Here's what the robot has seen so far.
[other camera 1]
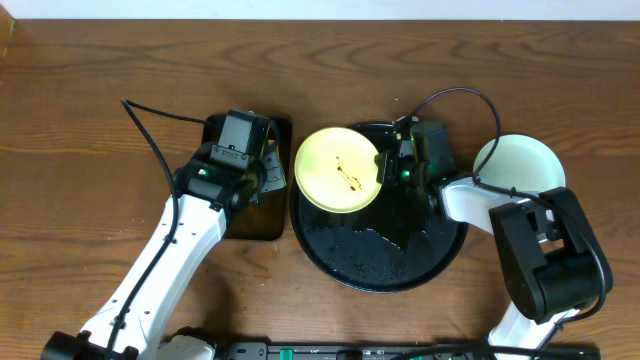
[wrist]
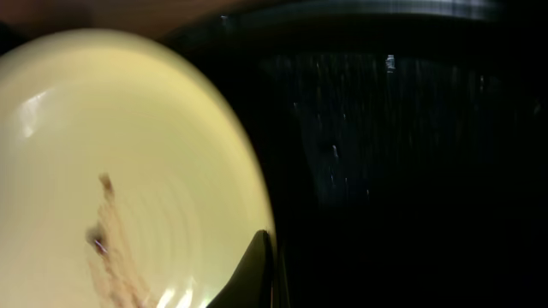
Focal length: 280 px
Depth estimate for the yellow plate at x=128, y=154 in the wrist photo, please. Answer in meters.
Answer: about 0.110 meters
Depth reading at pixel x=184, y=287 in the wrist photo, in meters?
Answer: about 0.110 meters
